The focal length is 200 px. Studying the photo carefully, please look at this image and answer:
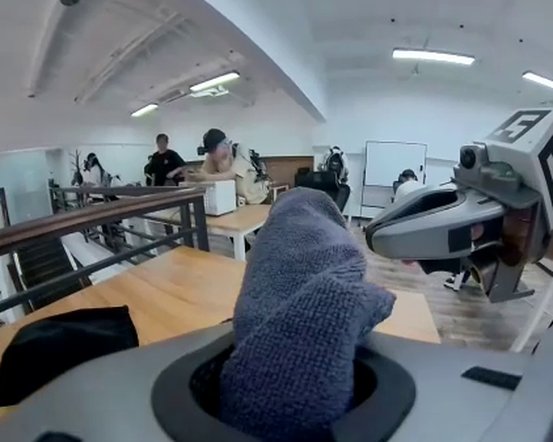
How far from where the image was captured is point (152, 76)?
340.5cm

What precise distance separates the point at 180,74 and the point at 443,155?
5.70 metres

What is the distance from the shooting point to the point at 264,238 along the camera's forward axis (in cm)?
9.5

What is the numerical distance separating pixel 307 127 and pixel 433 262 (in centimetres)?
435.7

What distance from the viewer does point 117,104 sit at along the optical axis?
4135 millimetres

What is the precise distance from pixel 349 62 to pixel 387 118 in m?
1.30

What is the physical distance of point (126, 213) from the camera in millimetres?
699

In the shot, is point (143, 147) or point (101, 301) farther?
point (143, 147)

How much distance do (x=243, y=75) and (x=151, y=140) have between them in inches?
147.45

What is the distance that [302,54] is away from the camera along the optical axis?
7.000 ft

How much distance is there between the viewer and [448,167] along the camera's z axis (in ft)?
9.73

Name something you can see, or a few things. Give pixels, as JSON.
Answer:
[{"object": "cloth", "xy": [304, 308]}]

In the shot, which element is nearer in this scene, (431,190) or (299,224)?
(299,224)

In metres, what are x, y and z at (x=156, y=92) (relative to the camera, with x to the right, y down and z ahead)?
(-2.944, -3.195, 3.920)

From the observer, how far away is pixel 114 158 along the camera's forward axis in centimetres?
451.2

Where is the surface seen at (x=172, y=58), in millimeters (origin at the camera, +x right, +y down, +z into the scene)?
(-2007, -3182, 2925)

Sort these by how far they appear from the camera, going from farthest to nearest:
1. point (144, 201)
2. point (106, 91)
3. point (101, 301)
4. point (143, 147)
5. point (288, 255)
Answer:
point (143, 147) → point (106, 91) → point (144, 201) → point (101, 301) → point (288, 255)

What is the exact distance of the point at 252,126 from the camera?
4508 millimetres
